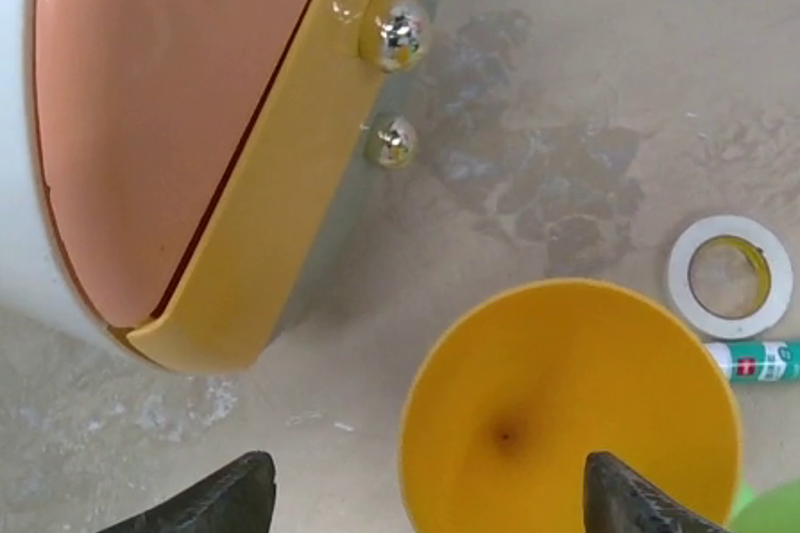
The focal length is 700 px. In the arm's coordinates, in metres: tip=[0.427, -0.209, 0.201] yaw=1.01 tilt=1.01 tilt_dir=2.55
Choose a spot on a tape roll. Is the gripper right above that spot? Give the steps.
Tape roll: pixel (741, 233)
Going straight down, the gripper lands at: (428, 468)
Gap right in the picture ≈ 0.152 m
Gap up in the picture ≈ 0.115 m
Picture right, in the arm's axes = (cos(yaw), sin(yaw)) = (cos(1.01), sin(1.01)) = (0.532, 0.847)
Picture up, in the arm's axes = (-sin(yaw), cos(yaw)) = (-0.847, 0.532)
Move = gap right × picture right + gap up × picture up = 0.152 × (0.532, 0.847) + 0.115 × (-0.847, 0.532) = (-0.017, 0.190) m
New position = tip + move = (0.427, -0.209) + (-0.017, 0.190) = (0.410, -0.019) m
Length of the move = √((-0.017)² + 0.190²) = 0.191 m
Lined up (within 0.02 m)? 0.191 ≥ 0.02, so no
